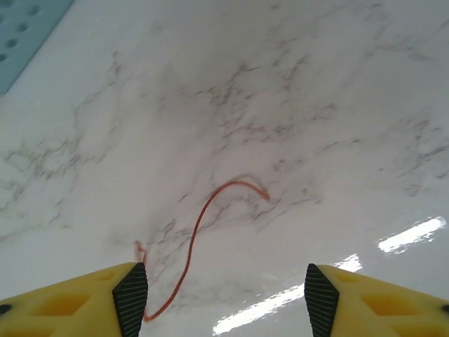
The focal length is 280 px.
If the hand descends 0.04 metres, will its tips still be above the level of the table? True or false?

True

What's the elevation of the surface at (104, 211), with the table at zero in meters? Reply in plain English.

Measured up from the table, the surface at (104, 211) is at 0.000 metres.

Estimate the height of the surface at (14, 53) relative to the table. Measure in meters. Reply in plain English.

Measured up from the table, the surface at (14, 53) is at 0.017 metres.

